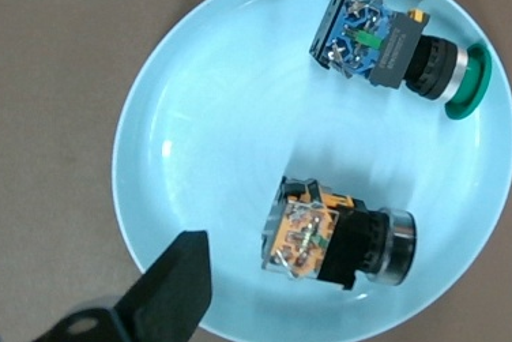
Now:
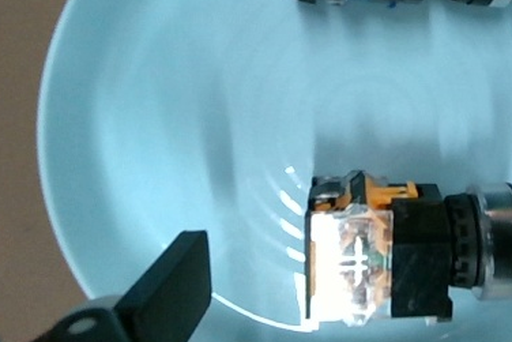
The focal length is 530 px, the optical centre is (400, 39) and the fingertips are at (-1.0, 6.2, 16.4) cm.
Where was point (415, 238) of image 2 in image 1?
[347, 232]
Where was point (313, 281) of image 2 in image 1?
[274, 244]
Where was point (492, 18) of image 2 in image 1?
[428, 105]
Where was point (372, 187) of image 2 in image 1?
[323, 193]
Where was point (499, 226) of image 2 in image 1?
[398, 238]
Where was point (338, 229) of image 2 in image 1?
[300, 215]
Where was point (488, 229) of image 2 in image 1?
[391, 238]
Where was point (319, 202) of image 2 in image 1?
[290, 194]
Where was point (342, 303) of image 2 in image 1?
[288, 262]
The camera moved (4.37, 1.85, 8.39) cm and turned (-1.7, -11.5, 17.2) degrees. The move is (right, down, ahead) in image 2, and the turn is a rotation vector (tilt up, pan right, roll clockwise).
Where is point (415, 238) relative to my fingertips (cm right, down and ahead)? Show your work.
Same point in image 1: (347, 232)
Lens distortion: small
Without the rotation = (347, 232) rotated by (1.7, 11.5, -17.2) degrees = (509, 208)
Parallax in x = 509 - 415 = 94 px
Pixels from centre = 509 - 400 = 109 px
Depth = (focal length * move right - pixels from centre * move ahead) / parallax = (530 * 4.37 - 109 * 8.39) / 94 = (2316.1 - 914.51) / 94 = 1401.59 / 94 = 14.9 cm
Right of the camera = (x - centre x) * depth / focal length = (415 - 400) * 14.9 / 530 = 0.4 cm
Down from the camera = (y - centre y) * depth / focal length = (238 - 39) * 14.9 / 530 = 5.6 cm
Offset = (right, down, depth) - fingertips = (0.4, 5.6, 14.9) - (-1.0, 6.2, 16.4) = (1.4, -0.6, -1.5) cm
Would the fingertips close on that exact spot? yes
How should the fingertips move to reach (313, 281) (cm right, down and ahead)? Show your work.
Same point in image 1: (274, 244)
Lens distortion: small
Without the rotation = (274, 244) rotated by (1.7, 11.5, -17.2) degrees = (443, 235)
Parallax in x = 443 - 313 = 130 px
Pixels from centre = 443 - 400 = 43 px
Depth = (focal length * move right - pixels from centre * move ahead) / parallax = (530 * 4.37 - 43 * 8.39) / 130 = (2316.1 - 360.77) / 130 = 1955.33 / 130 = 15.0 cm
Right of the camera = (x - centre x) * depth / focal length = (313 - 400) * 15.0 / 530 = -2.5 cm
Down from the camera = (y - centre y) * depth / focal length = (281 - 39) * 15.0 / 530 = 6.8 cm
Offset = (right, down, depth) - fingertips = (-2.5, 6.8, 15.0) - (-1.0, 6.2, 16.4) = (-1.5, 0.6, -1.4) cm
Would the fingertips close on that exact spot? yes
